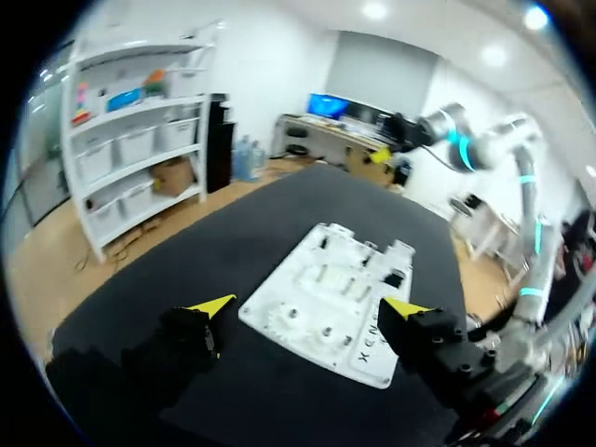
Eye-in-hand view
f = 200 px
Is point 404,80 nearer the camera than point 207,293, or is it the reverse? point 207,293
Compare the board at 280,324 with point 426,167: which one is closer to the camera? the board at 280,324
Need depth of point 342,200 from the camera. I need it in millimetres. 641mm
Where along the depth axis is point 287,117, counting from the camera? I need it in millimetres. 2533mm
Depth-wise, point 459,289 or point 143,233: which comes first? point 459,289
